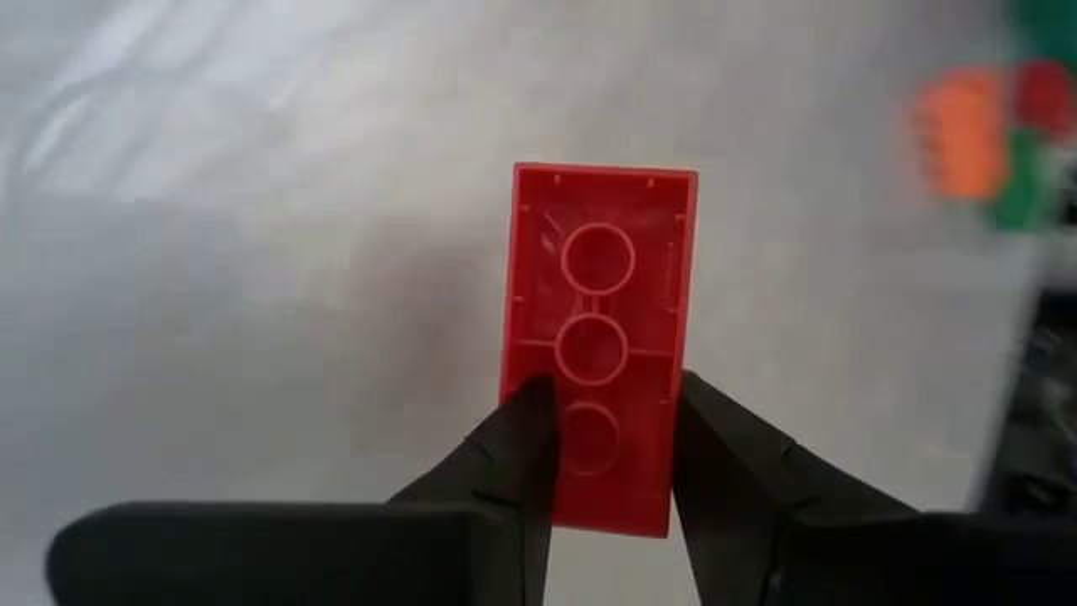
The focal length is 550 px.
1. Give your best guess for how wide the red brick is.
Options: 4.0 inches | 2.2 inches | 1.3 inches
1.3 inches
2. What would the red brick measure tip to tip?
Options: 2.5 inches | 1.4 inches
2.5 inches
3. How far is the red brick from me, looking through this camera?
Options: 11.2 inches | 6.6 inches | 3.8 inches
3.8 inches
